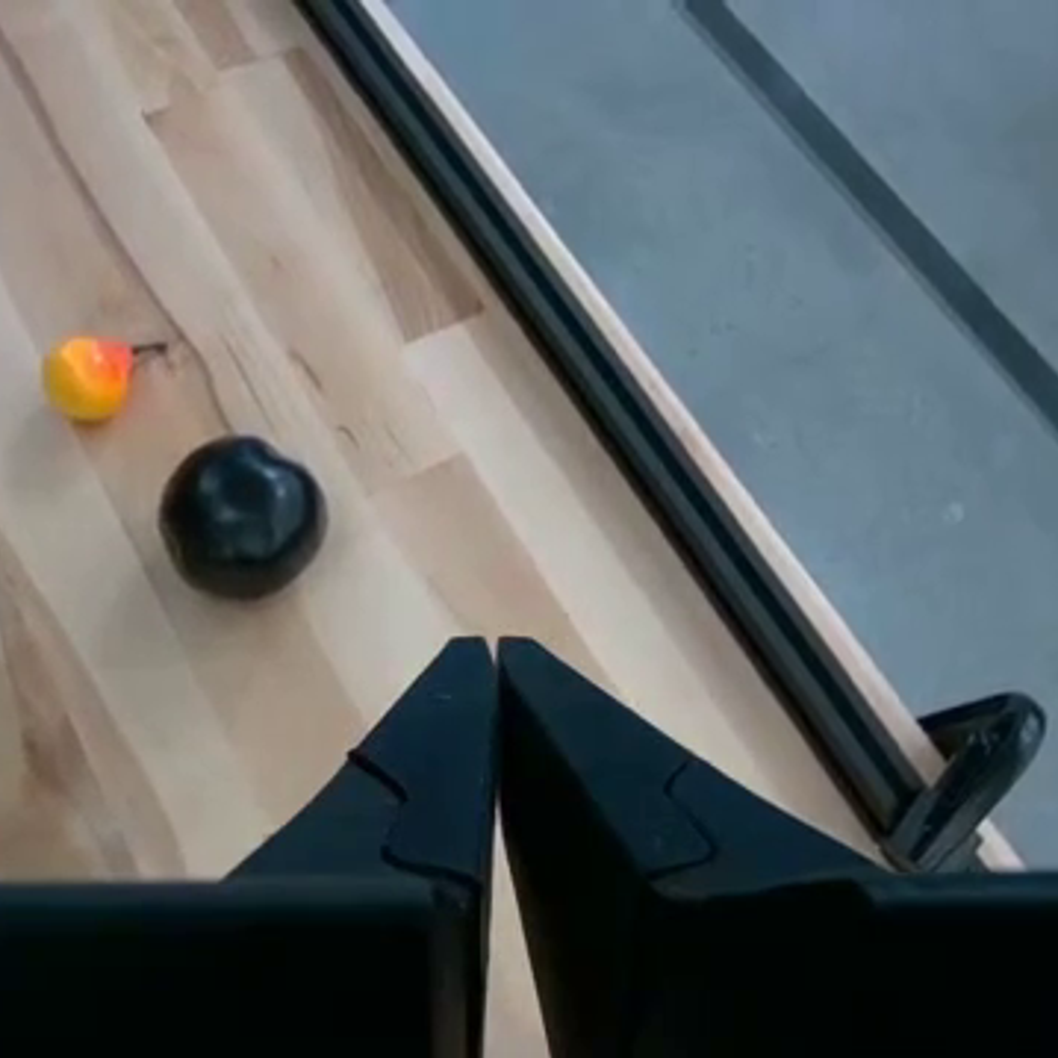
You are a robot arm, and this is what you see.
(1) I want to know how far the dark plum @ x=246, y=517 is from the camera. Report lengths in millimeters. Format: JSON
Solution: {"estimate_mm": 323}
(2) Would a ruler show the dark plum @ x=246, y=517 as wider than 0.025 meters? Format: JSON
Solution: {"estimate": true}
